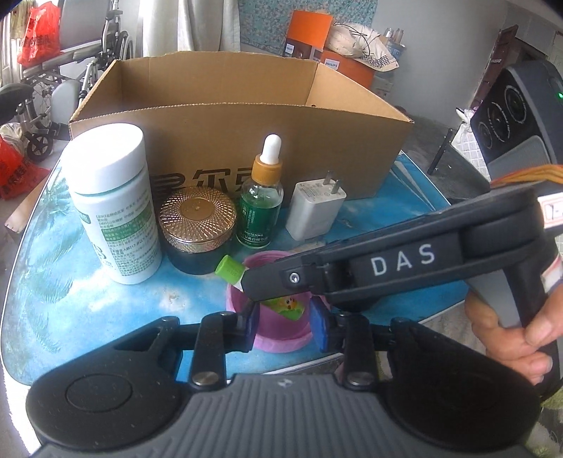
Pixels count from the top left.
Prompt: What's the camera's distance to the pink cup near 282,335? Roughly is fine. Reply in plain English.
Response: 0.17 m, roughly.

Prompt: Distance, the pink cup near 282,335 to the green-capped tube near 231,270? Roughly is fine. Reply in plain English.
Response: Roughly 0.06 m.

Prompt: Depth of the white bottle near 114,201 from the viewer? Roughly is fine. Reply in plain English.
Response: The white bottle near 114,201 sits about 0.12 m away.

